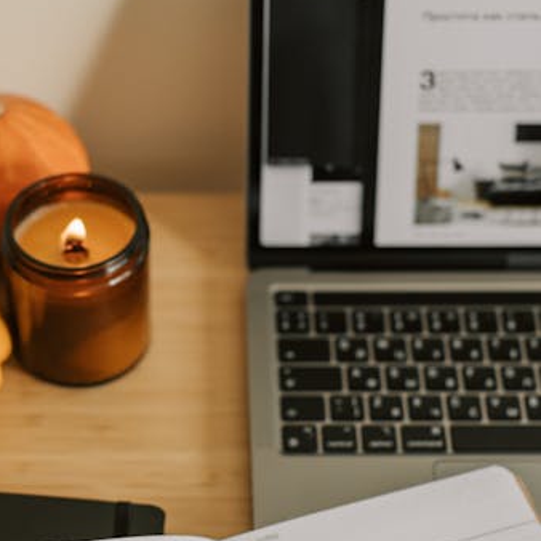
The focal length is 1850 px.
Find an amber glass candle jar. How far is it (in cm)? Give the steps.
Position in the image: (77, 277)
Opposite edges: (72, 175), (82, 383)
Apparent size = √((82 - 72)² + (383 - 175)²) = 208 px
Actual size ≈ 10.1 cm
Distance = focal length · actual size / apparent size = 1850 · 10.1 / 208 = 89.8 cm
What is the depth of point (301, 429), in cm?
87.6
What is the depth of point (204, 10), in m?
0.965
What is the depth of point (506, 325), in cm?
91.7
